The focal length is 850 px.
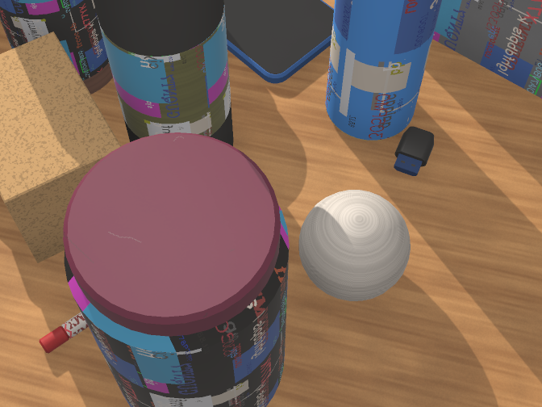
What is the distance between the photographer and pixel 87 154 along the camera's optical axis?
1.363 feet

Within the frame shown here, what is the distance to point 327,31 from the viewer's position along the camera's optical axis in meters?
0.53

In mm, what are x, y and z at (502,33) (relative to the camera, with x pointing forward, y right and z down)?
(496, 135, -99)

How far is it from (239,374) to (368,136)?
196mm

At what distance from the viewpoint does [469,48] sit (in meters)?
0.52

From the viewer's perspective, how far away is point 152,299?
0.29 m

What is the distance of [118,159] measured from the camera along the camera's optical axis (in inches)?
12.51

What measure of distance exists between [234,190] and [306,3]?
0.27m

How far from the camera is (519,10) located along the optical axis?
18.71 inches

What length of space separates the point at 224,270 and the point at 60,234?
0.18 meters

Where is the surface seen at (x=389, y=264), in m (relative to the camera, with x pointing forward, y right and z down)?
(0.413, 0.058, 0.030)

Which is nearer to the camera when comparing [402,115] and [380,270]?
[380,270]

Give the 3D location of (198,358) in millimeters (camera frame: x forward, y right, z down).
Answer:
(311, -26, 57)

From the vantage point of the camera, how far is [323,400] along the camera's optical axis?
16.70 inches

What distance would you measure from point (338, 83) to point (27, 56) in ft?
0.55

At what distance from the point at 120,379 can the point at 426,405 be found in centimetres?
15.5

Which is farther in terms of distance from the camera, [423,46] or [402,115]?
[402,115]

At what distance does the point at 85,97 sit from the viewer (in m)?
0.43

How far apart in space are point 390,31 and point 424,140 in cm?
9.5

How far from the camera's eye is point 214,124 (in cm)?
44.9
